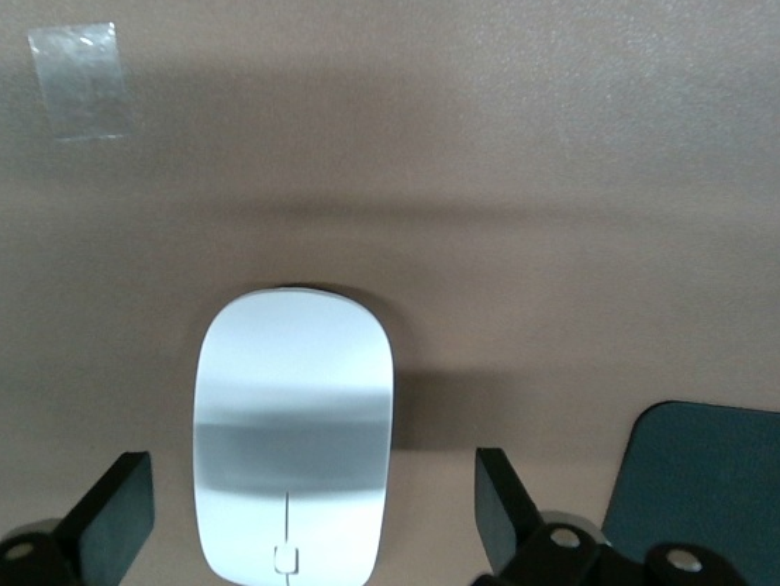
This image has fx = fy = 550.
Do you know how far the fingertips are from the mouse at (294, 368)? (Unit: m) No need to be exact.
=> About 0.03 m.
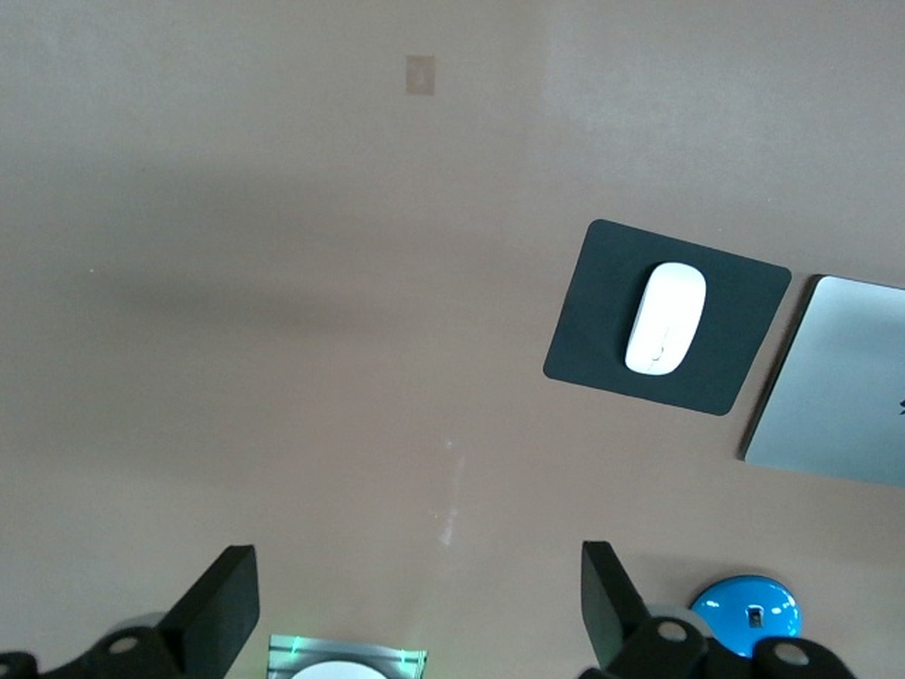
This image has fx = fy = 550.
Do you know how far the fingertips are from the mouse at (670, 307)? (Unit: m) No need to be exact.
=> About 0.42 m.
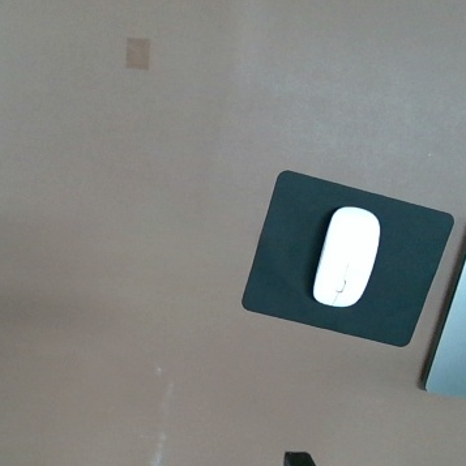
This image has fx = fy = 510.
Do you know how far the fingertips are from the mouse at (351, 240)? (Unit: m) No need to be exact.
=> About 0.45 m.
